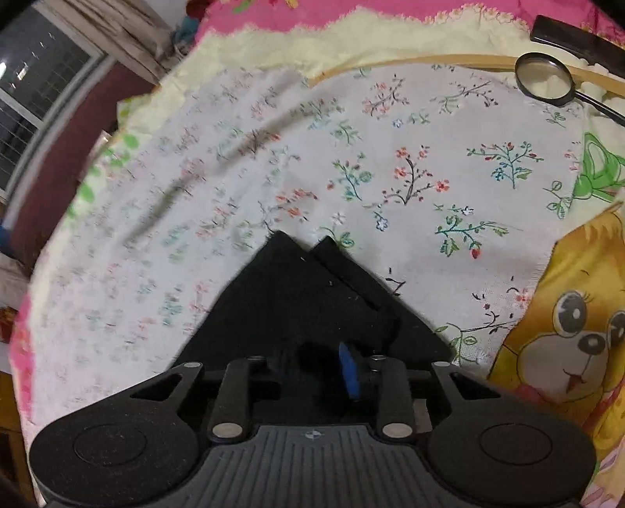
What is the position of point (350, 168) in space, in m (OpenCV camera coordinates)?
(0.031, -0.088, 0.225)

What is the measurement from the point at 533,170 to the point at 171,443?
0.235m

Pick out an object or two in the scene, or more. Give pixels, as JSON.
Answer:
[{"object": "round magnifier", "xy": [545, 79]}]

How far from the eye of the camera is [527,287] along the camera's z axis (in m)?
0.131

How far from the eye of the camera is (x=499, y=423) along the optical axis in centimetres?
5.1

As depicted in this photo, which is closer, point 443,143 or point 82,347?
point 443,143

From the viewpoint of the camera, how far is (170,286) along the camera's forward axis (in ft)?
0.903

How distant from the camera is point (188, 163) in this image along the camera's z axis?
356mm

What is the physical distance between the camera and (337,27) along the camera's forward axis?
35.2 cm

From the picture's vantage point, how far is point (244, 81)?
1.254 feet

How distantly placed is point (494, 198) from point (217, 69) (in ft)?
2.034

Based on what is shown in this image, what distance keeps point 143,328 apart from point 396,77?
37.9 centimetres

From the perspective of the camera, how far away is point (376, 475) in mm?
43

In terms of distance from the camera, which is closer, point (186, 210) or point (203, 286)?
point (203, 286)

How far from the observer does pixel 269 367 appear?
0.097 meters

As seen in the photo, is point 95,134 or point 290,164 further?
point 95,134

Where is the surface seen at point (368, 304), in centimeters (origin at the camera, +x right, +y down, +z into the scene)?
(3.0, 1.6, 15.2)

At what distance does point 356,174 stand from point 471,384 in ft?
0.609
